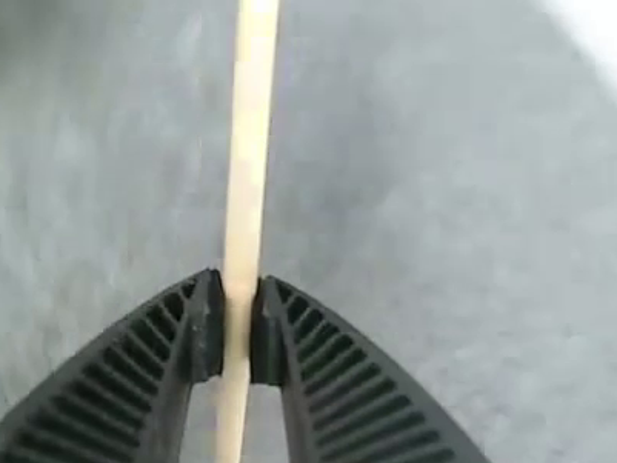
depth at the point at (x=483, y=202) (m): 0.450
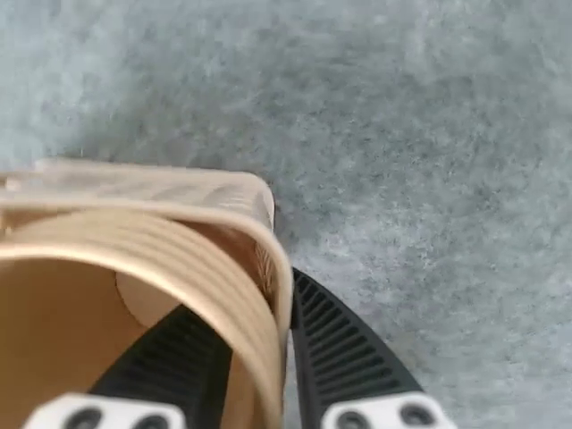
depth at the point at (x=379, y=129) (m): 0.248
